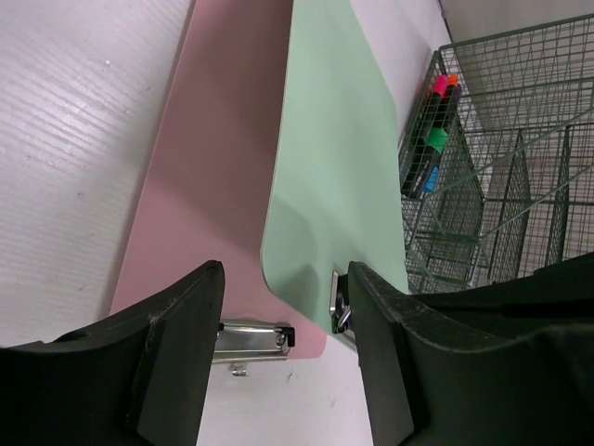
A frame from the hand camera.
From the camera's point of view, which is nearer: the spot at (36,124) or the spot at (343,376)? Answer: the spot at (36,124)
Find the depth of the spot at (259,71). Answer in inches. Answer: 10.0 inches
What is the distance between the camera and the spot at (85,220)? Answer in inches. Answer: 7.0 inches
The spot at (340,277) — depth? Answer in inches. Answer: 6.9 inches
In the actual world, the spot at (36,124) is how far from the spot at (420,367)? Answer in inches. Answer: 7.1 inches
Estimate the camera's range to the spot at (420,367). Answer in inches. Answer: 2.5 inches
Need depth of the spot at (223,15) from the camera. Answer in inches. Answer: 9.0 inches
